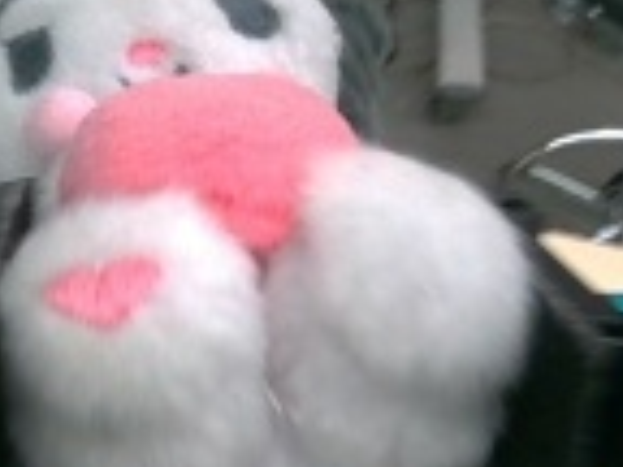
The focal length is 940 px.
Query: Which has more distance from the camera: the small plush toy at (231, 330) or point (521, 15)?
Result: point (521, 15)
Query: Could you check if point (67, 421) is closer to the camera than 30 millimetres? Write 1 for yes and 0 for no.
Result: 0
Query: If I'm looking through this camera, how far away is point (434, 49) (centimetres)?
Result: 172.7 centimetres
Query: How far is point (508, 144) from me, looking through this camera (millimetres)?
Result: 1525 millimetres
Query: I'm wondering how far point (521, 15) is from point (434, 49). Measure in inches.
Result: 8.9 inches
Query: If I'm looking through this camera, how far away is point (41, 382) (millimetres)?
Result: 78 millimetres
